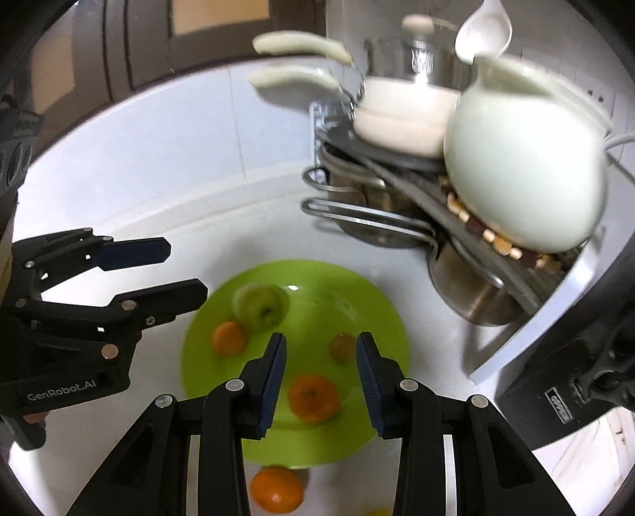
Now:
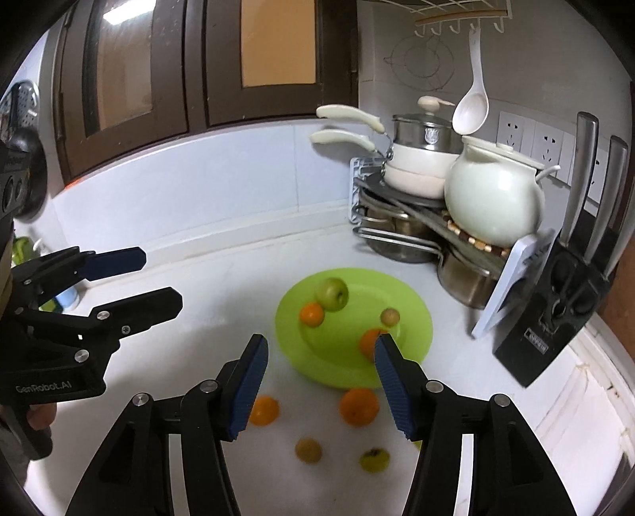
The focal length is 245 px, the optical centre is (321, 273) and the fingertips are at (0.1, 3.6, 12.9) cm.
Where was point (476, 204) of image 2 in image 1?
[502, 169]
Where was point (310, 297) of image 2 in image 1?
[225, 316]
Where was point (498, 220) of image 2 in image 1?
[539, 203]
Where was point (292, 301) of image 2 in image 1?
[209, 316]
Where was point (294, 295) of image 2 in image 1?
[213, 308]
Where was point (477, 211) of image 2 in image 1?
[502, 183]
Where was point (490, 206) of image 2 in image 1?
[527, 176]
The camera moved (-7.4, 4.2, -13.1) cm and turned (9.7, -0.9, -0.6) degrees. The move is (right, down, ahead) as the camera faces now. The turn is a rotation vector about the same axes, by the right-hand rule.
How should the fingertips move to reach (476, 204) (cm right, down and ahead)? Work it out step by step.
Match in image 1: (502, 169)
Lens distortion: too large to triangulate
Depth by eye: about 25.1 cm
Right of the camera: about 19.2 cm
Down from the camera: about -8.5 cm
From the fingertips = (right, down, depth) - fingertips = (19.2, -8.5, 25.1) - (0.1, 3.6, 12.9) = (19.1, -12.1, 12.2) cm
Is that point where the fingertips would close? no
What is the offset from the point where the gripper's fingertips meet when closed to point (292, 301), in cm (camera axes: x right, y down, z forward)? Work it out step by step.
Match in image 1: (209, 316)
Lens distortion: too large to triangulate
Depth by eye: about 36.5 cm
Right of the camera = (x - centre x) * depth / focal length = (292 - 321) * 36.5 / 245 = -4.3 cm
Down from the camera = (y - centre y) * depth / focal length = (301 - 273) * 36.5 / 245 = 4.2 cm
From the fingertips = (right, down, depth) - fingertips = (-4.3, 4.2, 36.5) - (0.1, 3.6, 12.9) = (-4.4, 0.6, 23.6) cm
Is that point where the fingertips would close? no
